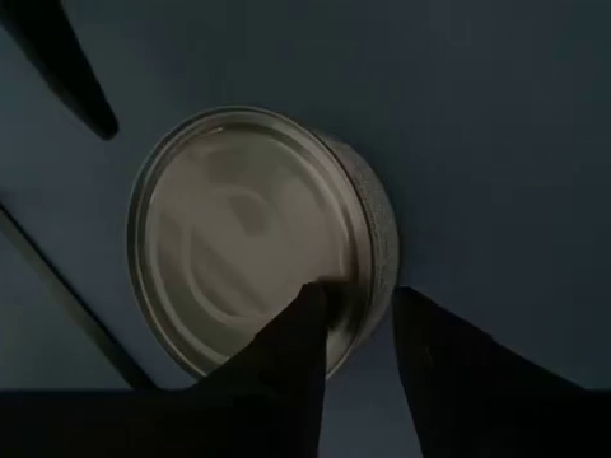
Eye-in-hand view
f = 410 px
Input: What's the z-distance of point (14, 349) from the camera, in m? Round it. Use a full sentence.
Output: Along the camera's viewing axis, point (14, 349) is 0.24 m out.
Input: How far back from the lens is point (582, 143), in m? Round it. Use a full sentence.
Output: Point (582, 143) is at a depth of 0.10 m.
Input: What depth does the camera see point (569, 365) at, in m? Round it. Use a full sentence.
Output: From the lens, point (569, 365) is about 0.11 m away.
